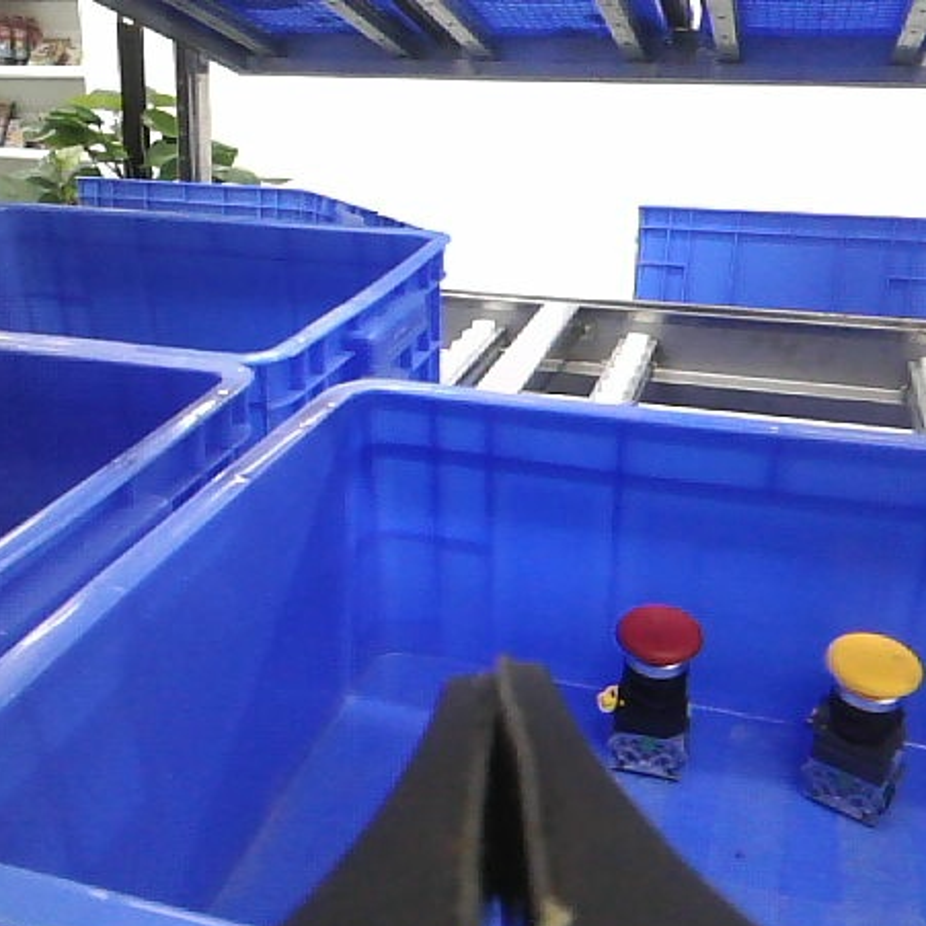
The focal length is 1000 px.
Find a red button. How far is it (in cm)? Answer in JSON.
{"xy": [660, 635], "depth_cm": 43.5}
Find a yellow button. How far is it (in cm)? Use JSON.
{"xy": [875, 666], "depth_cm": 41.4}
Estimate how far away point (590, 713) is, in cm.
49.6
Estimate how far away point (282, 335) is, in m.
0.829
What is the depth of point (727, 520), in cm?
45.3
